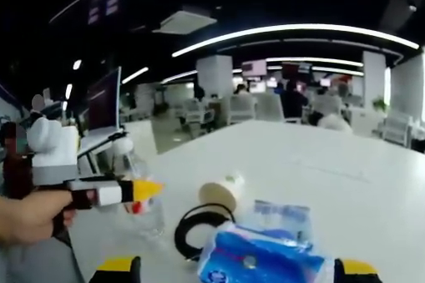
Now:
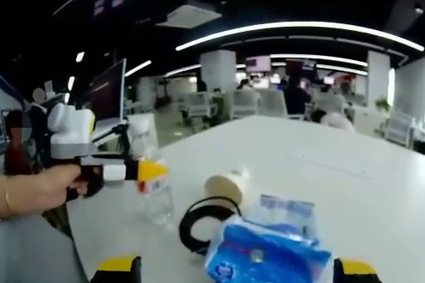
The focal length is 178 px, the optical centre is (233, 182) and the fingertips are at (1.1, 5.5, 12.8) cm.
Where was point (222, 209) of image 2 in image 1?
[216, 216]
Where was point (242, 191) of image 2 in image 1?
[235, 198]
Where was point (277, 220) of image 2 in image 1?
[271, 226]
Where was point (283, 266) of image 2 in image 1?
[276, 272]
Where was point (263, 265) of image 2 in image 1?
[256, 271]
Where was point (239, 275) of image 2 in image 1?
[232, 282]
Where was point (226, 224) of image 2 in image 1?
[218, 231]
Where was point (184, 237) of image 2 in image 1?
[180, 244]
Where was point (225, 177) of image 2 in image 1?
[218, 184]
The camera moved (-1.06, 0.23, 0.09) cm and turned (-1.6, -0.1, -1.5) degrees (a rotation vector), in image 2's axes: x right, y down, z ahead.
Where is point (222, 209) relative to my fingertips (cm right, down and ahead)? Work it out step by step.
Match in image 1: (216, 216)
Lens distortion: small
Corrected for the turn = (216, 216) rotated by (1.6, 0.1, 1.5) degrees = (216, 210)
Parallax in x = 216 - 222 = -6 px, too small to triangulate
Estimated depth ~ 31.5 cm
Right of the camera = (x - centre x) * depth / focal length = (222 - 233) * 31.5 / 178 = -1.9 cm
Down from the camera = (y - centre y) * depth / focal length = (209 - 182) * 31.5 / 178 = 4.8 cm
Offset = (right, down, depth) - fingertips = (-1.9, 4.8, 31.5) - (1.1, 5.5, 12.8) = (-3.0, -0.7, 18.7) cm
Between the fingers? no
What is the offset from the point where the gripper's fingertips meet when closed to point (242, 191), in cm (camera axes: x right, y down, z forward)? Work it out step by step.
Match in image 1: (235, 198)
Lens distortion: small
Corrected for the turn = (235, 198) rotated by (1.6, 0.1, 1.5) degrees = (235, 193)
Parallax in x = 235 - 242 = -7 px, too small to triangulate
Estimated depth ~ 29.9 cm
Right of the camera = (x - centre x) * depth / focal length = (242 - 233) * 29.9 / 178 = 1.5 cm
Down from the camera = (y - centre y) * depth / focal length = (191 - 182) * 29.9 / 178 = 1.5 cm
Offset = (right, down, depth) - fingertips = (1.5, 1.5, 29.9) - (1.1, 5.5, 12.8) = (0.4, -4.0, 17.1) cm
Between the fingers? no
